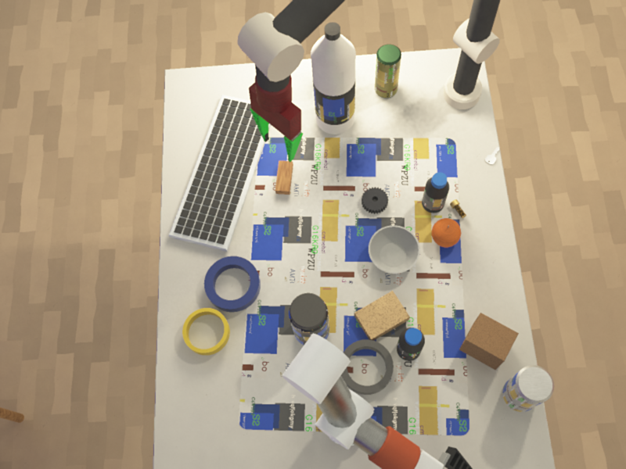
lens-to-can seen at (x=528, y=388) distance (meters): 1.2
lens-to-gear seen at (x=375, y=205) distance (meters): 1.5
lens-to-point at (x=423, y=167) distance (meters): 1.5
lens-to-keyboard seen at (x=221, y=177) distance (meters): 1.5
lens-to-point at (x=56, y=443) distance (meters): 2.1
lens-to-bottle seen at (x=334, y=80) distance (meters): 1.4
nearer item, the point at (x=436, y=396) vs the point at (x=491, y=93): point at (x=436, y=396)
